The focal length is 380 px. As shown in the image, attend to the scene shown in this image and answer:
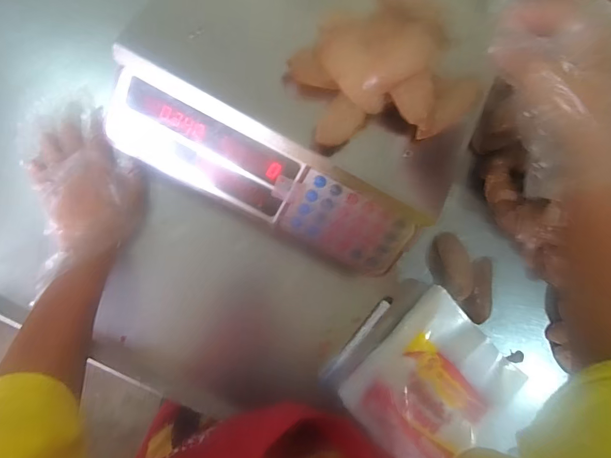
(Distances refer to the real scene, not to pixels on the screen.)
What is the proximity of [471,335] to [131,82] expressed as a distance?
478 mm

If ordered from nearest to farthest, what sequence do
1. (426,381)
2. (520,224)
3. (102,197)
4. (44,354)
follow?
1. (44,354)
2. (102,197)
3. (426,381)
4. (520,224)

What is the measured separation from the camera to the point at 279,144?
1.243 ft

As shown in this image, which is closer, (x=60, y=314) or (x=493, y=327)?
(x=60, y=314)

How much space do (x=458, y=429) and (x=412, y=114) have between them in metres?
0.37

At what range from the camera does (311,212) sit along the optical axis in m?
0.41

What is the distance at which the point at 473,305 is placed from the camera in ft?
1.65

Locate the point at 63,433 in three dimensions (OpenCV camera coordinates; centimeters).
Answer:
(-17.3, 14.7, 26.1)

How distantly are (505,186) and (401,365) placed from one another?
26.3 cm

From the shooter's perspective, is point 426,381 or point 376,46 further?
point 426,381

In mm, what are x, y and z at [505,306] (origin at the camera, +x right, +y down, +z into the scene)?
(274, 106, 533)

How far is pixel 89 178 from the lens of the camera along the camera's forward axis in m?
0.40

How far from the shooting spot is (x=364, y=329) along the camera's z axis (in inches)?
18.39

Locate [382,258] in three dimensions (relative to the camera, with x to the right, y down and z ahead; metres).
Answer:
(0.084, 0.032, 0.415)

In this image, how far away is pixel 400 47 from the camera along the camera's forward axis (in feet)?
1.13

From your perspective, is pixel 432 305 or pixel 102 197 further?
pixel 432 305

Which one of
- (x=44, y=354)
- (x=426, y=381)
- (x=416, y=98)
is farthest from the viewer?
(x=426, y=381)

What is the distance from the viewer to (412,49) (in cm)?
34.7

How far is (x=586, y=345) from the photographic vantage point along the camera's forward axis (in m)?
0.34

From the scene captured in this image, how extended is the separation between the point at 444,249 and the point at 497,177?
11.8 cm

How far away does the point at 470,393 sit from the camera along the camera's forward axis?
1.520 ft

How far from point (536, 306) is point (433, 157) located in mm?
252
